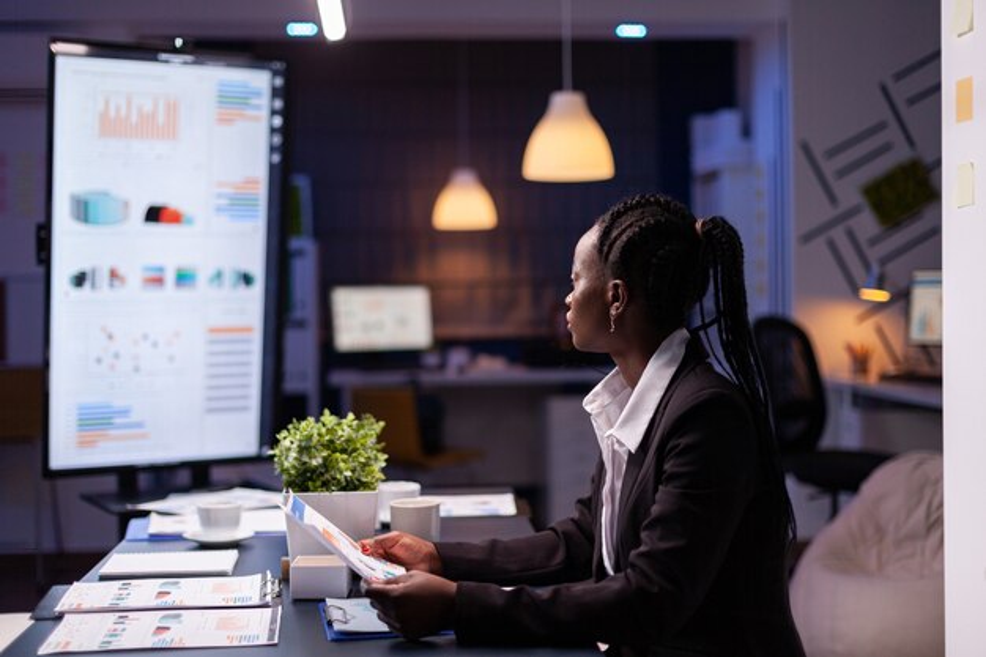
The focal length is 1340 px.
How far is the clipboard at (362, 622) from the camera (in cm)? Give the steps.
Endpoints: (328, 639), (396, 635)
Actual size ≈ 9.8 cm
Size in pixels = √((396 − 328)² + (639 − 635)²) = 68 px
Depth = focal length × actual size ÷ size in pixels = 1340 × 9.8 ÷ 68 = 193.1 cm
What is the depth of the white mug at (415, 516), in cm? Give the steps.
Endpoints: (389, 519), (440, 519)
Actual size ≈ 8.9 cm
Size in pixels = 440 − 389 = 51 px
Depth = focal length × actual size ÷ size in pixels = 1340 × 8.9 ÷ 51 = 233.8 cm
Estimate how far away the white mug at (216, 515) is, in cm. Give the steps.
Endpoints: (197, 517), (241, 515)
Actual size ≈ 8.4 cm
Size in pixels = √((241 − 197)² + (517 − 515)²) = 44 px
Depth = focal length × actual size ÷ size in pixels = 1340 × 8.4 ÷ 44 = 255.8 cm
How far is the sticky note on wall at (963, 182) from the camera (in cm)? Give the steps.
Endpoints: (964, 162), (964, 207)
Actual size ≈ 8.3 cm
Size in pixels = 207 − 162 = 45 px
Depth = focal length × actual size ÷ size in pixels = 1340 × 8.3 ÷ 45 = 247.2 cm
